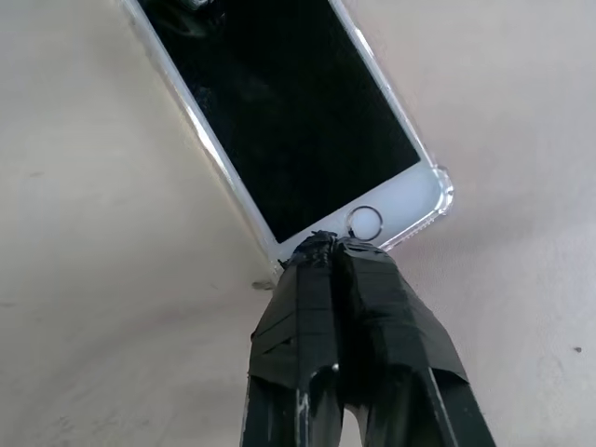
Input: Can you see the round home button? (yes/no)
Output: yes
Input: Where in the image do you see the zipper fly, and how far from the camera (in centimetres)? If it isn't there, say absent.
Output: absent
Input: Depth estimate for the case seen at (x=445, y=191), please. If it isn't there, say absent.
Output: 11.1 cm or so.
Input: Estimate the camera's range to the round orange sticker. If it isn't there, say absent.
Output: absent
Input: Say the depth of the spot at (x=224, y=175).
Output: Maybe 10.1 cm.
